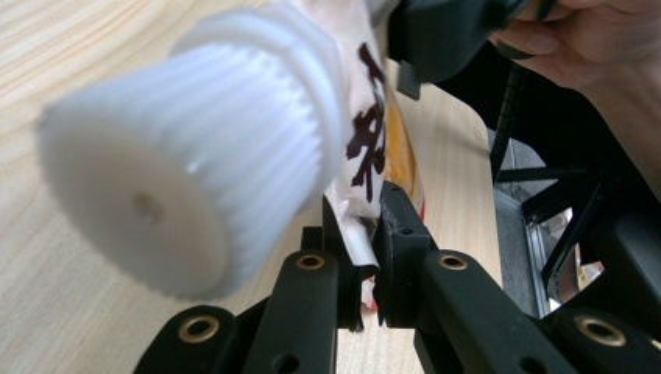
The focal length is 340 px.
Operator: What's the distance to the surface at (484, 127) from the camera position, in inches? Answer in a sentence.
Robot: From the viewpoint of this photo, the surface at (484, 127) is 11.8 inches away.
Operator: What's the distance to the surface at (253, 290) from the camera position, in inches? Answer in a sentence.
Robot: From the viewpoint of this photo, the surface at (253, 290) is 5.2 inches away.
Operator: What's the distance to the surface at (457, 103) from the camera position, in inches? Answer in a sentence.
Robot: From the viewpoint of this photo, the surface at (457, 103) is 11.9 inches away.
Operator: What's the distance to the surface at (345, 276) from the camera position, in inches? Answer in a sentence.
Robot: From the viewpoint of this photo, the surface at (345, 276) is 3.1 inches away.
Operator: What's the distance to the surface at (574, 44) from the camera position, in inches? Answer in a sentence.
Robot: From the viewpoint of this photo, the surface at (574, 44) is 6.2 inches away.
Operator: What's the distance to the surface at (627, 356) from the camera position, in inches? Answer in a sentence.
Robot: From the viewpoint of this photo, the surface at (627, 356) is 2.0 inches away.
